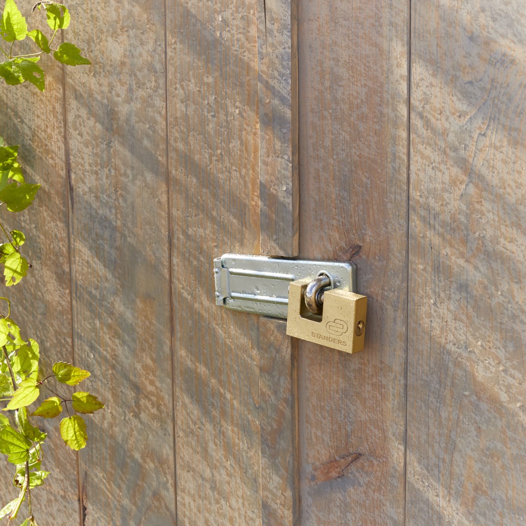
[INFO] width across the metal hasp (cm): 5.1
[INFO] measured depth of the brass padlock (cm): 64.4
[INFO] max-extent winner the metal hasp vs the brass padlock: metal hasp
